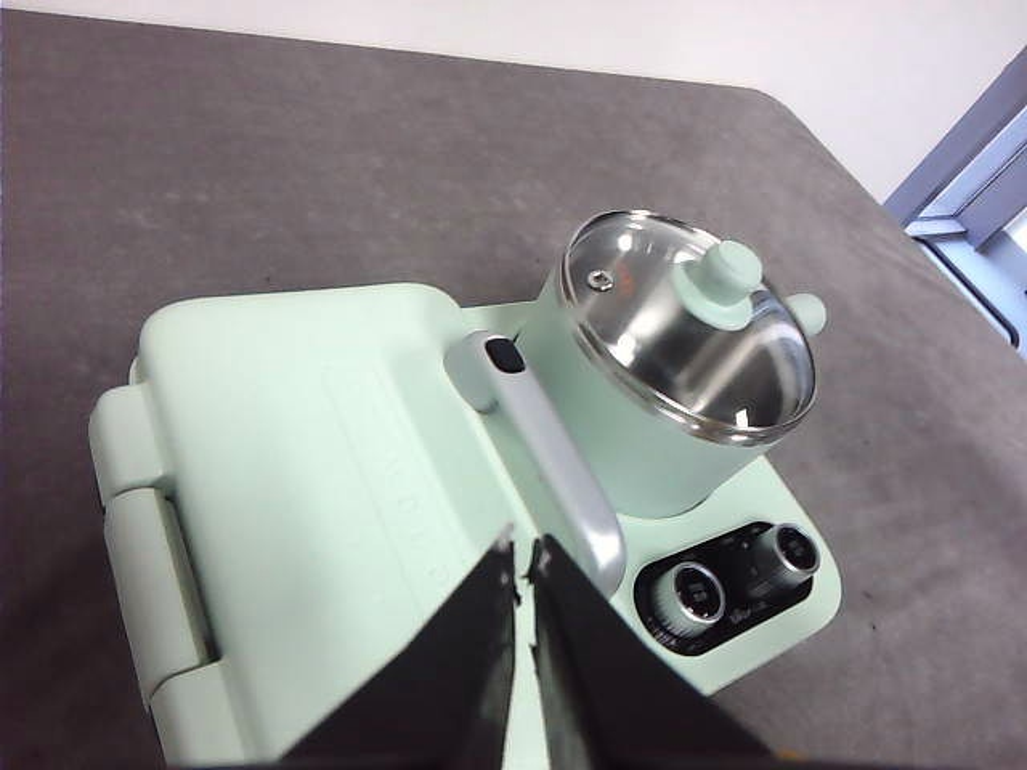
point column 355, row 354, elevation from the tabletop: 3.4 inches.
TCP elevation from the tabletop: 10.3 inches.
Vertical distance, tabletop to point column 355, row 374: 3.4 inches.
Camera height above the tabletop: 14.4 inches.
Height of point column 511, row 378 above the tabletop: 5.0 inches.
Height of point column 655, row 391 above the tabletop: 5.7 inches.
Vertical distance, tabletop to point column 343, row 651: 3.4 inches.
